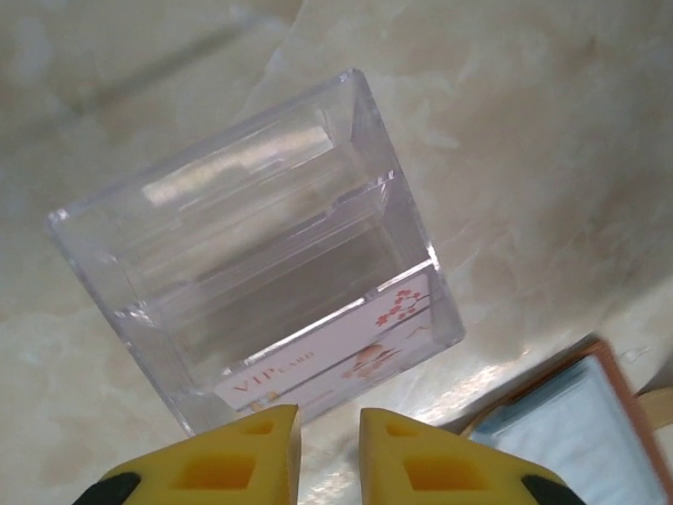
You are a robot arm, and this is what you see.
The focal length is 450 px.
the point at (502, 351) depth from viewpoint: 219 mm.
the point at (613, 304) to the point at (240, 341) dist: 185 mm.
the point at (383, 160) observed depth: 203 mm.
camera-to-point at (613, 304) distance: 228 mm.
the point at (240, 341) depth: 197 mm.
